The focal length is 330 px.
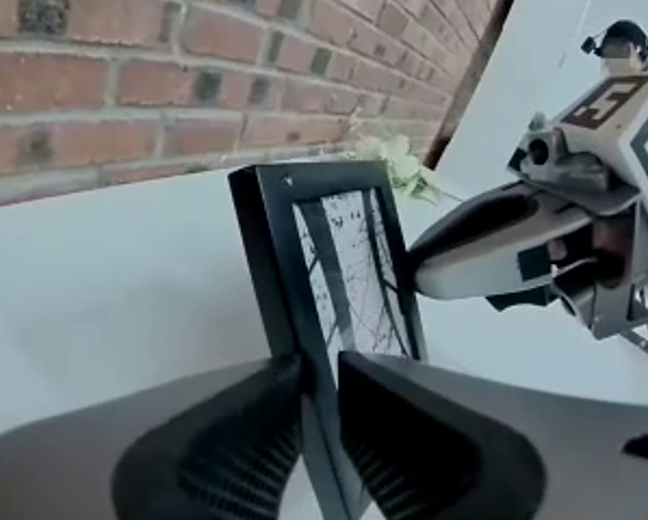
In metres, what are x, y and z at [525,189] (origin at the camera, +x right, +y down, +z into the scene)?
(0.138, -0.043, 0.201)

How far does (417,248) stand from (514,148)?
1171 millimetres

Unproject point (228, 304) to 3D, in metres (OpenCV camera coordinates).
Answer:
(-0.075, 0.037, 0.258)

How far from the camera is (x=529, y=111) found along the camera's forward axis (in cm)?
100.1

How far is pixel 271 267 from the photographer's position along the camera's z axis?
0.373ft

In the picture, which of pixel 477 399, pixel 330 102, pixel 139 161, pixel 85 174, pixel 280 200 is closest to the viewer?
pixel 477 399

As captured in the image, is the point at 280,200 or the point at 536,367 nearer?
the point at 280,200

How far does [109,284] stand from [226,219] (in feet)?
0.472

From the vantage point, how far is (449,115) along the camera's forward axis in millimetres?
1203

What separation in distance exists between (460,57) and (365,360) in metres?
1.179

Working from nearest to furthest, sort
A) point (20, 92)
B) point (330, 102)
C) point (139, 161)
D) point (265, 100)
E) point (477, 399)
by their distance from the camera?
point (477, 399), point (20, 92), point (139, 161), point (265, 100), point (330, 102)

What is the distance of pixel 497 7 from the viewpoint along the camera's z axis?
0.933m

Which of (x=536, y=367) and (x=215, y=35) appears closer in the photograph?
(x=215, y=35)

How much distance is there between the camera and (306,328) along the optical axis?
12.1cm

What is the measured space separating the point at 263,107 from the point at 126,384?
0.368 metres

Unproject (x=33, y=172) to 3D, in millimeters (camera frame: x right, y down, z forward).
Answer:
(-259, -65, 225)

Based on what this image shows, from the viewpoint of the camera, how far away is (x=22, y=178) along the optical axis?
219 mm

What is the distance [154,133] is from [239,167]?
0.153m

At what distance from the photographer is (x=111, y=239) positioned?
0.253m

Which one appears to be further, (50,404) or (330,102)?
(330,102)

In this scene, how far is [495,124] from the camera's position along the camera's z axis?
108.3 cm

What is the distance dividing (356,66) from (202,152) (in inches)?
13.12

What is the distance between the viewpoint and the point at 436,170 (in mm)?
1275
